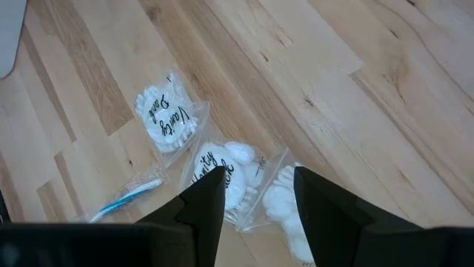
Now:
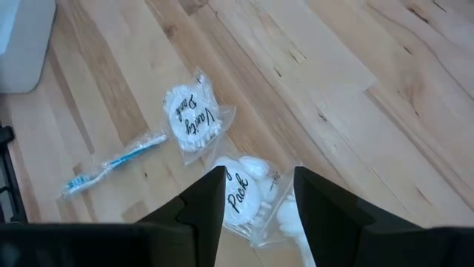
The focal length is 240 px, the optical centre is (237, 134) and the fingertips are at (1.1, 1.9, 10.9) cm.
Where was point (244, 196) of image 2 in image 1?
[229, 181]
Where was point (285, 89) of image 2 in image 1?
[272, 74]
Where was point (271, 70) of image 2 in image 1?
[258, 54]
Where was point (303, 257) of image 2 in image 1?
[289, 242]
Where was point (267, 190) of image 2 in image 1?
[253, 175]
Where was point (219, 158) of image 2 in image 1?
[204, 144]
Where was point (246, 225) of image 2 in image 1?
[232, 211]
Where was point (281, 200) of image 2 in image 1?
[266, 185]
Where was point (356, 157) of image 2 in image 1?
[342, 142]
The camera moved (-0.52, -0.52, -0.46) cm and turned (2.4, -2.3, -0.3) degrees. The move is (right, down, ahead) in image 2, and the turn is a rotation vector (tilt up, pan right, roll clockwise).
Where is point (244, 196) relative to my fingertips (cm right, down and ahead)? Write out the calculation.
Match in image 1: (229, 181)
Lens distortion: small
Without the rotation = (229, 181) rotated by (-2.4, 2.3, 0.3) degrees = (238, 191)
Disparity in x = 238 - 244 = -6 px, too small to triangulate
Depth by eye ≈ 24.9 cm
Right of the camera = (x - centre x) · depth / focal length = (244 - 237) · 24.9 / 240 = 0.7 cm
Down from the camera = (y - centre y) · depth / focal length = (196 - 134) · 24.9 / 240 = 6.4 cm
From the fingertips = (right, down, depth) - fingertips = (0.7, 6.4, 24.9) - (1.1, 1.9, 10.9) = (-0.4, 4.5, 14.0) cm
Between the fingers? no
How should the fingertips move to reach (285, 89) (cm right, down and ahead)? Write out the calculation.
Match in image 1: (272, 74)
Lens distortion: small
Without the rotation = (272, 74) rotated by (-2.4, 2.3, 0.3) degrees = (282, 84)
Disparity in y = 84 - 89 = -5 px, too small to triangulate
Depth by eye ≈ 29.2 cm
Right of the camera = (x - centre x) · depth / focal length = (285 - 237) · 29.2 / 240 = 5.8 cm
Down from the camera = (y - centre y) · depth / focal length = (89 - 134) · 29.2 / 240 = -5.5 cm
From the fingertips = (right, down, depth) - fingertips = (5.8, -5.5, 29.2) - (1.1, 1.9, 10.9) = (4.7, -7.4, 18.3) cm
Between the fingers? no
